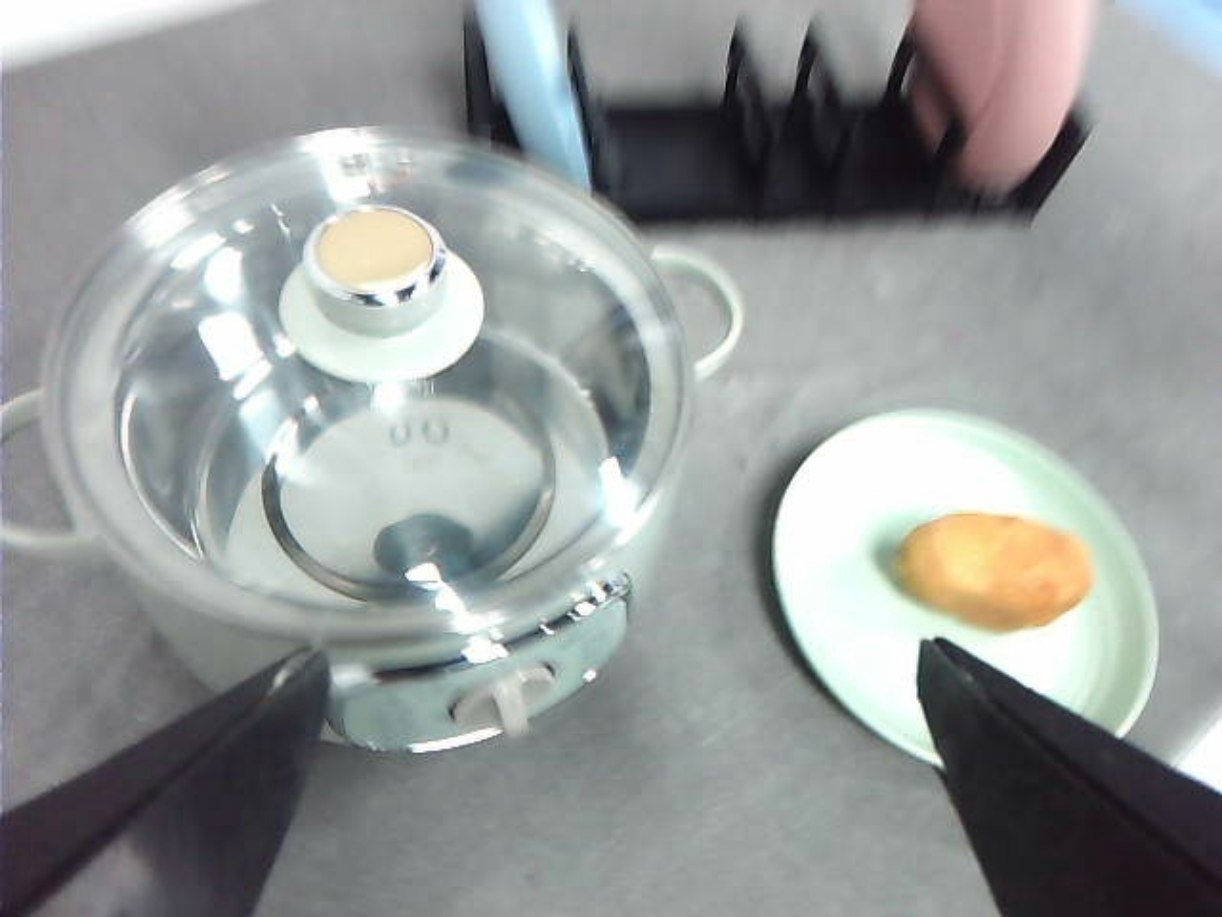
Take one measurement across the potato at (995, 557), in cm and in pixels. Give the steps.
Physical span ≈ 5.6 cm
Opposite edges: (987, 626), (1001, 517)
Span in the image = √((1001 − 987)² + (626 − 517)²) = 110 px
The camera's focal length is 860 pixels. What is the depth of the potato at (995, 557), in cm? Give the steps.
Depth = focal length × physical span ÷ span in the image = 860 × 5.6 ÷ 110 = 43.8 cm
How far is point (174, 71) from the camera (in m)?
0.622
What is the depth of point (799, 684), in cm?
43.8
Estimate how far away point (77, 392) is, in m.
0.320
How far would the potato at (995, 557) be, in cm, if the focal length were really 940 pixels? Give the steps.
Depth = focal length × physical span ÷ span in the image = 940 × 5.6 ÷ 110 = 47.9 cm
